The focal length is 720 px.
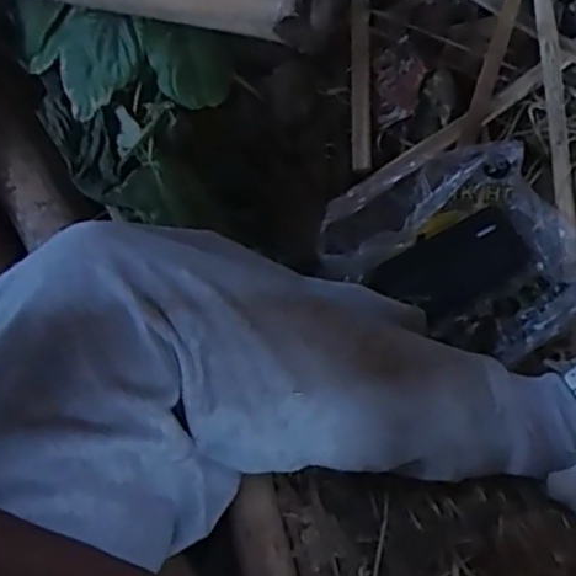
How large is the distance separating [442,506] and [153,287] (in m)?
0.37

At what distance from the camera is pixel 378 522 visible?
2.326 ft

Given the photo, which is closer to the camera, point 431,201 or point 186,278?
point 186,278

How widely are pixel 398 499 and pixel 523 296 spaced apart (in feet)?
0.82

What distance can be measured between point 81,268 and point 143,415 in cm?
11.2

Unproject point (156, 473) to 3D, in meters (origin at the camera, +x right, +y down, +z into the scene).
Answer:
(-0.096, 0.138, 0.545)

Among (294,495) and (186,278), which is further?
(294,495)

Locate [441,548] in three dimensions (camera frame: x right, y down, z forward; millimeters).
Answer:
(149, 251, 682)

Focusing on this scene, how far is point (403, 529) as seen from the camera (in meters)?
0.70

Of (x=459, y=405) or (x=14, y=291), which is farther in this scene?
(x=459, y=405)

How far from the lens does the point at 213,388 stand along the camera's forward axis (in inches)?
21.49

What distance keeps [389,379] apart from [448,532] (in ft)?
0.68

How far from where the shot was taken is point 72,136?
0.71m

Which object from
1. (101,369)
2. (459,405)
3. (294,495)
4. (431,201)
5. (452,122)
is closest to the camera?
(101,369)

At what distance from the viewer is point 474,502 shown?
0.68 meters

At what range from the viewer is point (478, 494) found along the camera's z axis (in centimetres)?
68.6

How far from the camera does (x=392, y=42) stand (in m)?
0.88

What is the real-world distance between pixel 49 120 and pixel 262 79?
26.6 centimetres

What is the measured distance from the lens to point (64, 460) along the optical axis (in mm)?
481

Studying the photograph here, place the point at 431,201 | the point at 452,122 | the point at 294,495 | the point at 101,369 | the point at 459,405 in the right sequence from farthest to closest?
the point at 452,122, the point at 431,201, the point at 294,495, the point at 459,405, the point at 101,369

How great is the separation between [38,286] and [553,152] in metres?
0.58

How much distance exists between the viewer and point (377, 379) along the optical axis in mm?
570

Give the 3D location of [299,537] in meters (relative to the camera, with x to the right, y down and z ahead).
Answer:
(0.012, 0.230, 0.664)
